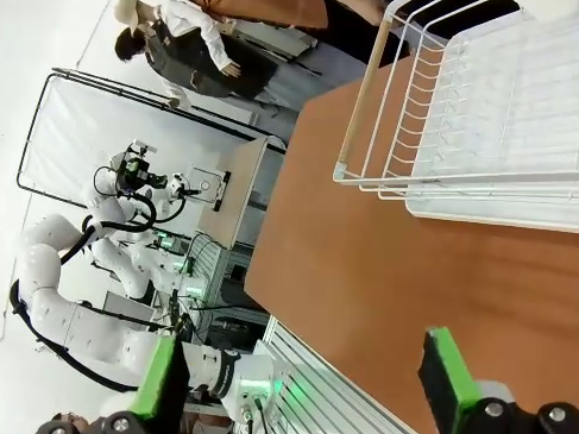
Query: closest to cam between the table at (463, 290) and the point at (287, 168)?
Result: the table at (463, 290)
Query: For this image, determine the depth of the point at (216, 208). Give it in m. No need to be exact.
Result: around 2.58 m
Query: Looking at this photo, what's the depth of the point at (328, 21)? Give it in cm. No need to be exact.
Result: around 180 cm
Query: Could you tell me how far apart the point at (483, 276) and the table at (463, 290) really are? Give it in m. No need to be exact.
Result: around 0.03 m
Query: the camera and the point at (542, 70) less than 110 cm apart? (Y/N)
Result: Y
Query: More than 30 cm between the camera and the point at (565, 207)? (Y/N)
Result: Y
